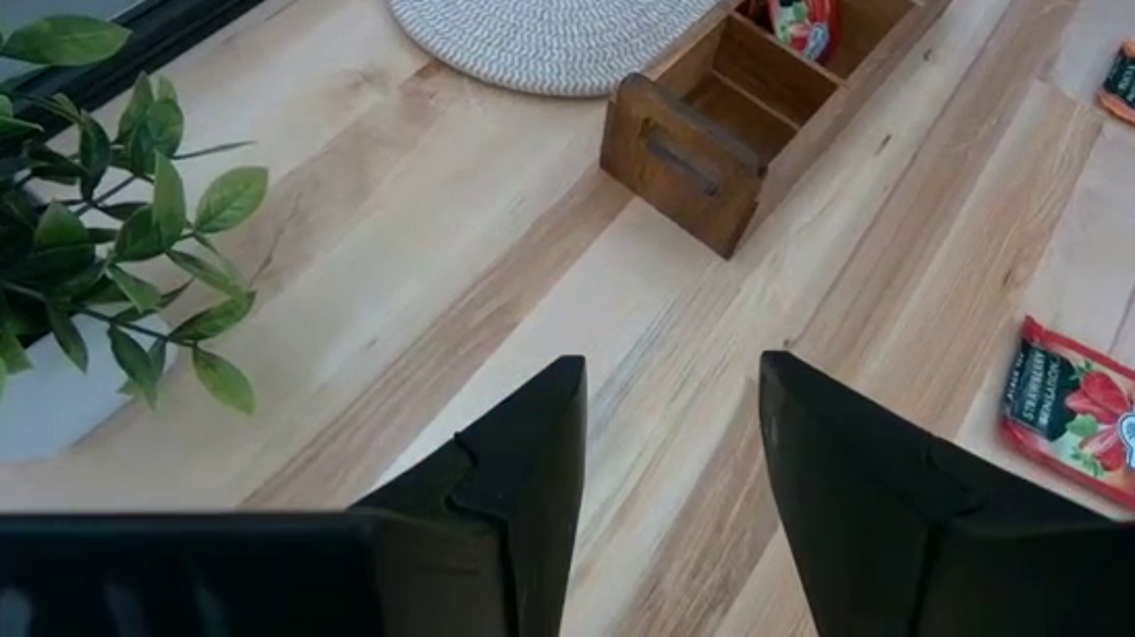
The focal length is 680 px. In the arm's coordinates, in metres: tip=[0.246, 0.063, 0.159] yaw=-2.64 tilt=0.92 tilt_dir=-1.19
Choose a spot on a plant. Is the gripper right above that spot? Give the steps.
Plant: at (38, 262)
Spot straight below the gripper: (581, 555)
Error right in the picture ≈ -0.163 m
Error up in the picture ≈ 0.060 m
Picture right, in the arm's axes = (cos(yaw), sin(yaw)) = (cos(-2.64), sin(-2.64)) = (-0.877, -0.481)
Picture up, in the arm's axes = (-sin(yaw), cos(yaw)) = (0.481, -0.877)
Move = error right · picture right + error up · picture up = -0.163 · (-0.877, -0.481) + 0.060 · (0.481, -0.877) = (0.172, 0.026) m
New position = tip + move = (0.246, 0.063) + (0.172, 0.026) = (0.418, 0.089) m
Length of the move = √(0.172² + 0.026²) = 0.174 m
Lined up (within 0.02 m)? 0.174 ≥ 0.02, so no
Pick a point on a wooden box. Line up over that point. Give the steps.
Wooden box: at (729, 171)
Spot straight below the gripper: (581, 555)
Error right in the picture ≈ 0.050 m
Error up in the picture ≈ 0.135 m
Picture right, in the arm's axes = (cos(yaw), sin(yaw)) = (cos(-2.64), sin(-2.64)) = (-0.877, -0.481)
Picture up, in the arm's axes = (-sin(yaw), cos(yaw)) = (0.481, -0.877)
Move = error right · picture right + error up · picture up = 0.050 · (-0.877, -0.481) + 0.135 · (0.481, -0.877) = (0.021, -0.142) m
New position = tip + move = (0.246, 0.063) + (0.021, -0.142) = (0.267, -0.079) m
Length of the move = √(0.021² + (-0.142)²) = 0.144 m
Lined up to begin with (within 0.02 m)? 0.144 ≥ 0.02, so no
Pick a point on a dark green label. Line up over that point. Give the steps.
Dark green label: at (1042, 376)
Spot straight below the gripper: (581, 555)
Error right in the picture ≈ 0.202 m
Error up in the picture ≈ 0.074 m
Picture right, in the arm's axes = (cos(yaw), sin(yaw)) = (cos(-2.64), sin(-2.64)) = (-0.877, -0.481)
Picture up, in the arm's axes = (-sin(yaw), cos(yaw)) = (0.481, -0.877)
Move = error right · picture right + error up · picture up = 0.202 · (-0.877, -0.481) + 0.074 · (0.481, -0.877) = (-0.142, -0.162) m
New position = tip + move = (0.246, 0.063) + (-0.142, -0.162) = (0.104, -0.099) m
Length of the move = √((-0.142)² + (-0.162)²) = 0.215 m
Lined up to begin with (within 0.02 m)? 0.215 ≥ 0.02, so no
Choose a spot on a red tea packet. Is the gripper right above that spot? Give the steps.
Red tea packet: at (1090, 416)
Spot straight below the gripper: (581, 555)
Error right in the picture ≈ 0.218 m
Error up in the picture ≈ 0.057 m
Picture right, in the arm's axes = (cos(yaw), sin(yaw)) = (cos(-2.64), sin(-2.64)) = (-0.877, -0.481)
Picture up, in the arm's axes = (-sin(yaw), cos(yaw)) = (0.481, -0.877)
Move = error right · picture right + error up · picture up = 0.218 · (-0.877, -0.481) + 0.057 · (0.481, -0.877) = (-0.164, -0.155) m
New position = tip + move = (0.246, 0.063) + (-0.164, -0.155) = (0.082, -0.092) m
Length of the move = √((-0.164)² + (-0.155)²) = 0.226 m
Lined up (within 0.02 m)? 0.226 ≥ 0.02, so no
